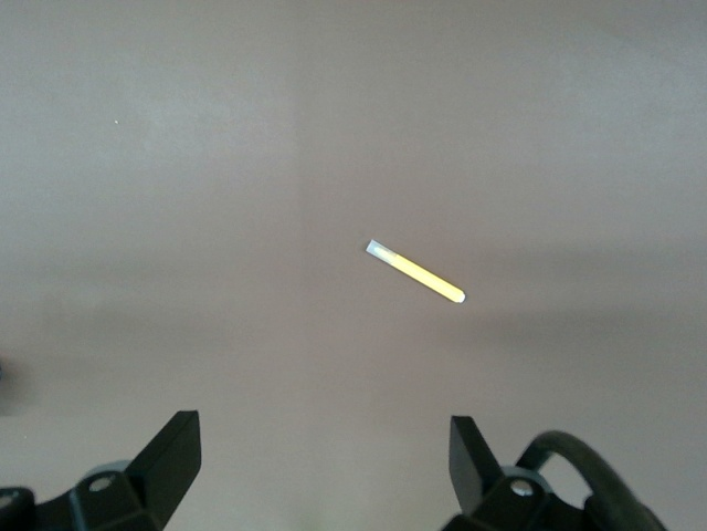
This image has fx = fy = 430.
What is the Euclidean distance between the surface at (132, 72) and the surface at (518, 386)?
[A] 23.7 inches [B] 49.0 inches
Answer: [A] 23.7 inches
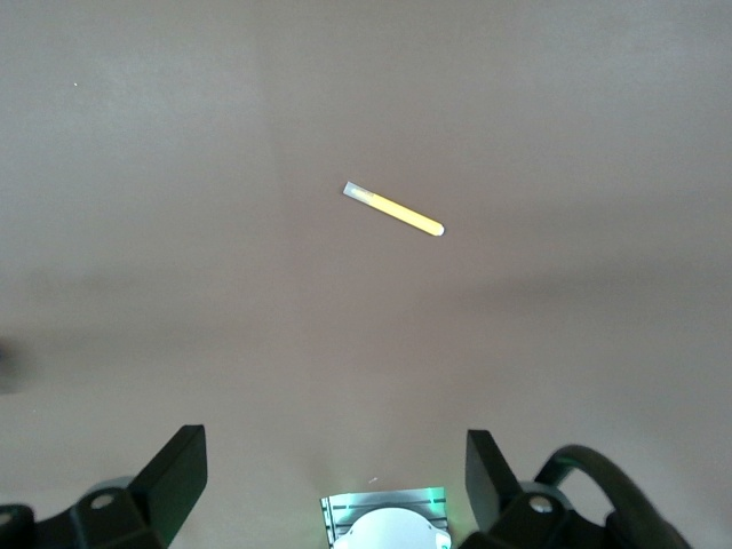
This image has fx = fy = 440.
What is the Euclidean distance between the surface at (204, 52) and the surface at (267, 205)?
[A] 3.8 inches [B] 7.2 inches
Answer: [B] 7.2 inches
